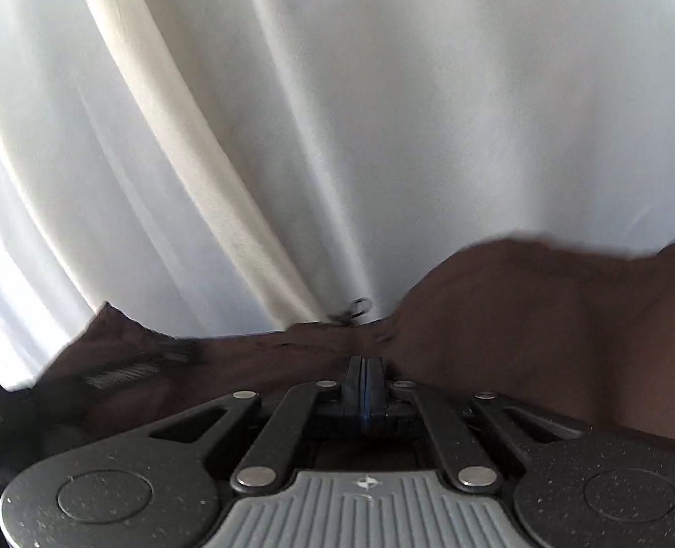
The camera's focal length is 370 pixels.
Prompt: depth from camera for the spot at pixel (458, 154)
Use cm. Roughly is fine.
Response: 23

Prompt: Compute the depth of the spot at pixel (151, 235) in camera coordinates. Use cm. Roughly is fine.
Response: 32

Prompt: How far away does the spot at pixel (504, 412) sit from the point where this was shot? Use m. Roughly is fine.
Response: 0.08

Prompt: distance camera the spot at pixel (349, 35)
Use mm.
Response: 198

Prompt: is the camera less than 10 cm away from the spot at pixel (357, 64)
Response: nope

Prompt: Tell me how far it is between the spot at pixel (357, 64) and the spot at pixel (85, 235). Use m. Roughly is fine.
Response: 0.32

